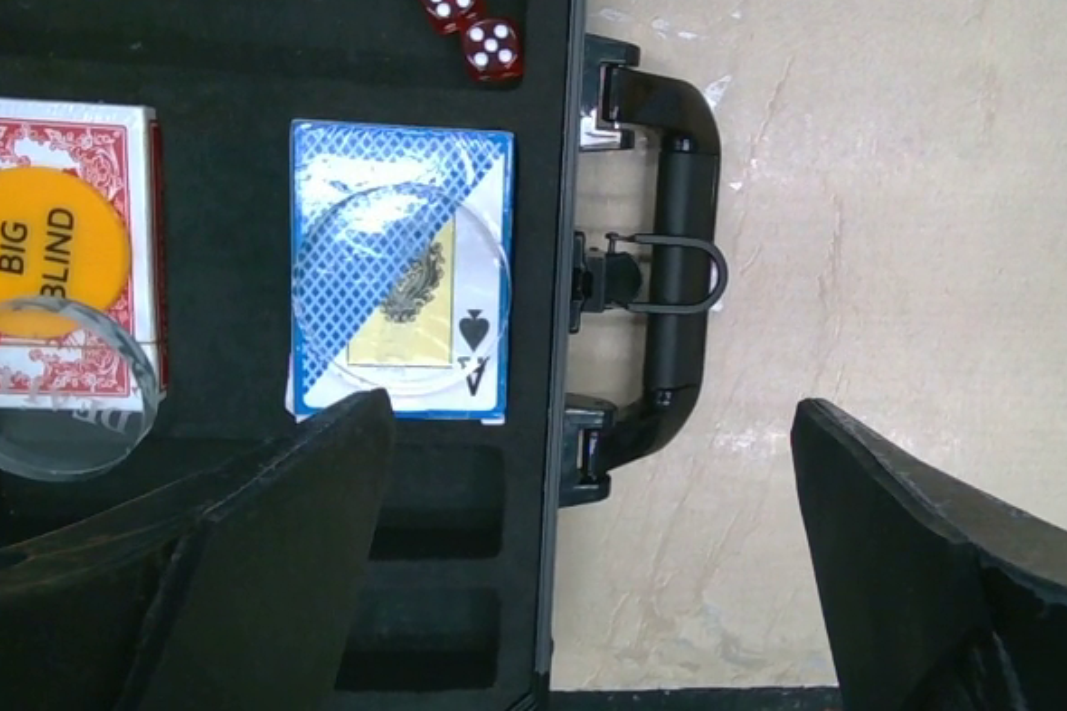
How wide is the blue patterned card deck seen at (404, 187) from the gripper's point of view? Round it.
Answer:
6 cm
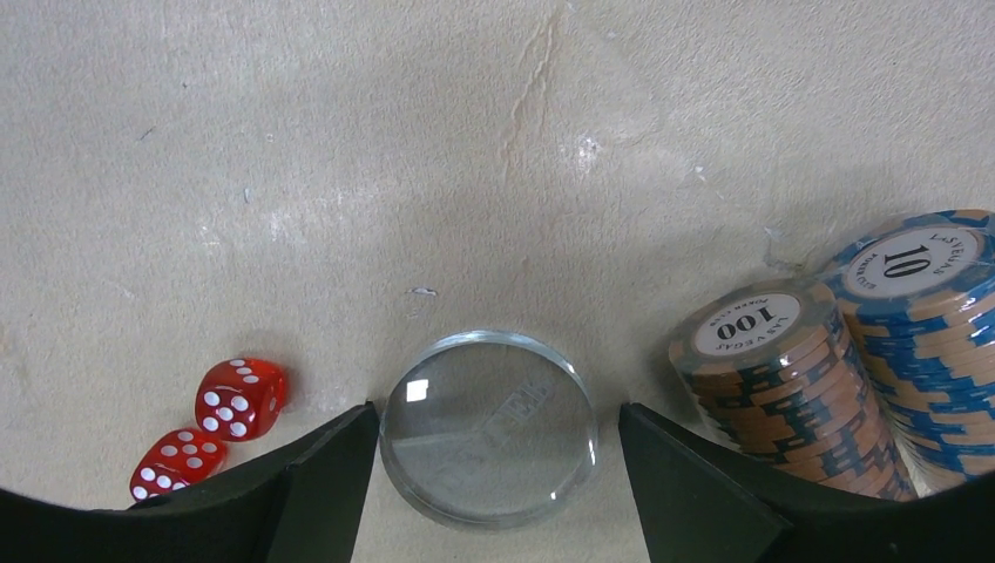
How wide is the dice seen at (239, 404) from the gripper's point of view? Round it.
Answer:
2 cm
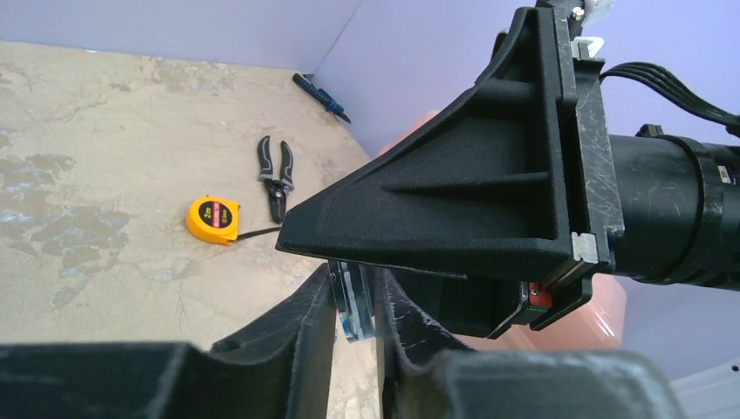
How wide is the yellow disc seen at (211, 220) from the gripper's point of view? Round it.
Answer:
5 cm
